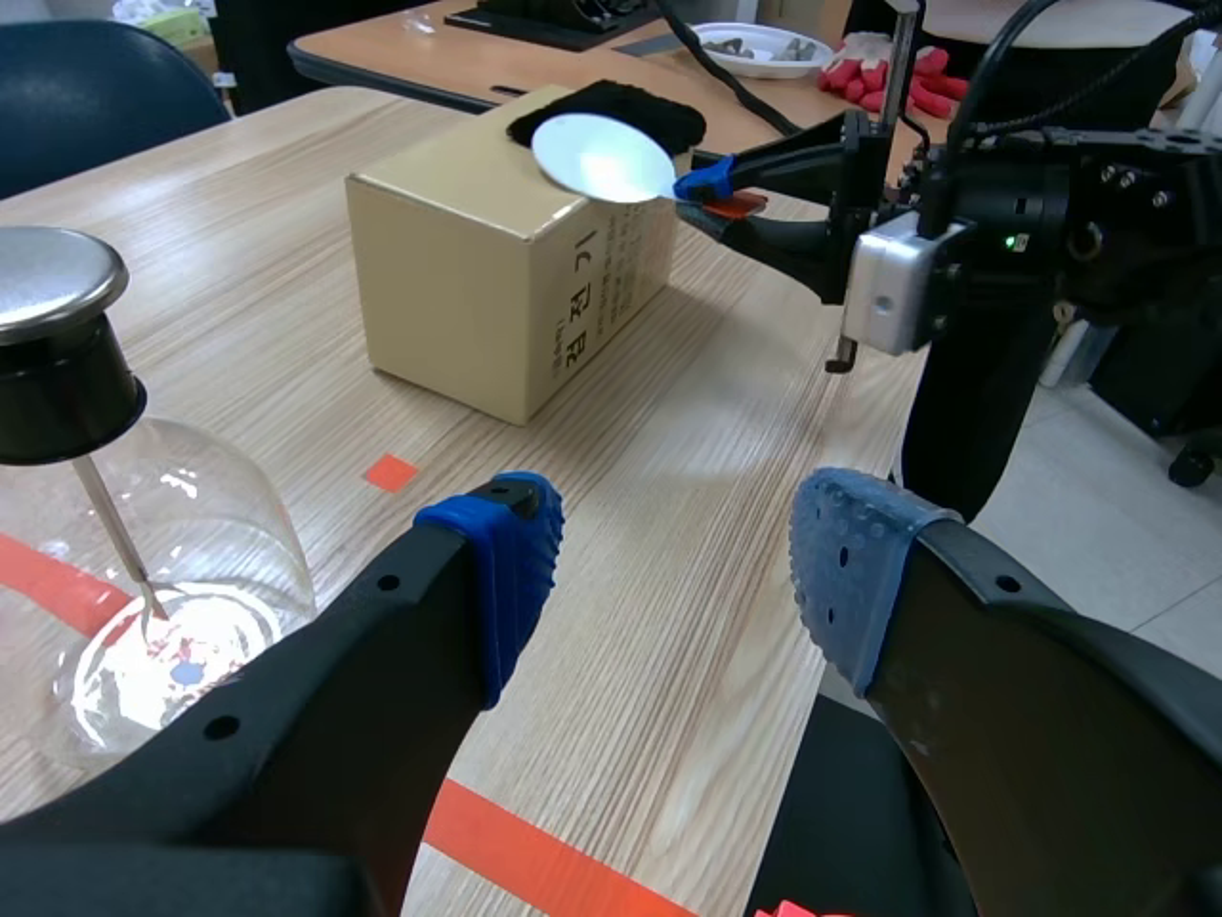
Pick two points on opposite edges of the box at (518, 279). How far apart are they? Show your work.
Actual size ≈ 13.0 cm
Edges: (403, 151), (591, 360)
Size in the image = √((591 - 403)² + (360 - 151)²) = 281 px
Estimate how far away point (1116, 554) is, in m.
1.222
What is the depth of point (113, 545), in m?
0.183
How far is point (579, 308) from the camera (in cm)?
35.6
